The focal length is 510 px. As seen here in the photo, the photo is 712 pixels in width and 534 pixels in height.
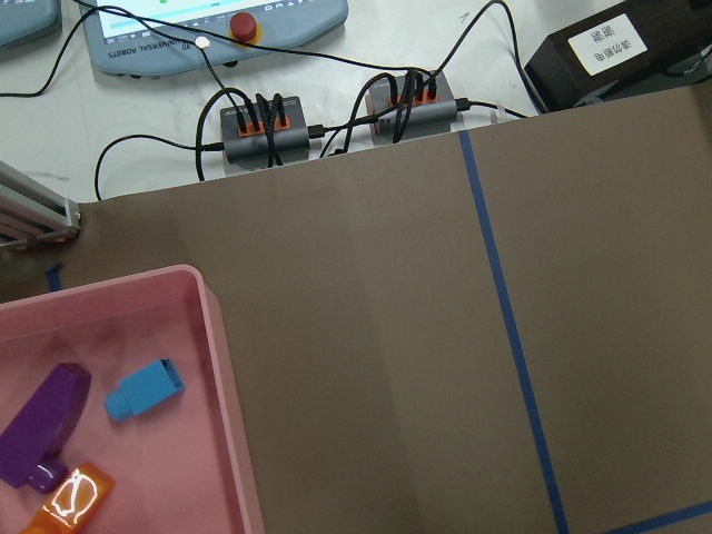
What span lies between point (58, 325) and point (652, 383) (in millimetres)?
545

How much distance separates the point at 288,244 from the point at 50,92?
365mm

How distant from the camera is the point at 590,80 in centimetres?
57.3

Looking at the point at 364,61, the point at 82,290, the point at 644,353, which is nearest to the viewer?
the point at 82,290

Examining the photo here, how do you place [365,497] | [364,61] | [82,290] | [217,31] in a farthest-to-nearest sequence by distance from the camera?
[364,61]
[217,31]
[365,497]
[82,290]

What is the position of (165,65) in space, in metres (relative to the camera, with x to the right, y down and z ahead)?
(-0.218, -0.227, 0.583)

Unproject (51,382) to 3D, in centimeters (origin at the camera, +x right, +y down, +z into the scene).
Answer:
(-24.9, 9.5, 41.8)

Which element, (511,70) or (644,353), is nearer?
(644,353)

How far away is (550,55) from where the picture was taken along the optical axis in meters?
0.593

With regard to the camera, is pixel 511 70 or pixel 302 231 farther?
pixel 511 70

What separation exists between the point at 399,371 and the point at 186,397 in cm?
19.1

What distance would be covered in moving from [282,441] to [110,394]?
0.488ft

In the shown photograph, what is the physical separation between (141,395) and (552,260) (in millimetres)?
389

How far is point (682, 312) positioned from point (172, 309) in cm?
48.3

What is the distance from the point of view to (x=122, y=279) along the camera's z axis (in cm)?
36.6

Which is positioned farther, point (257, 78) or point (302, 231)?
point (257, 78)

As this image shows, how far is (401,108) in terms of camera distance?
544mm

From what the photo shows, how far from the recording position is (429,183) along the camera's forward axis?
50.2 centimetres

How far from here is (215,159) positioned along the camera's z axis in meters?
0.594

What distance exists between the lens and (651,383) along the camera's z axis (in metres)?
0.485

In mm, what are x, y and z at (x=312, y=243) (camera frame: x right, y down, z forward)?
(-43, -21, 484)

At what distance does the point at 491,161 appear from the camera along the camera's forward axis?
0.510m

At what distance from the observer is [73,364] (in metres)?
0.446
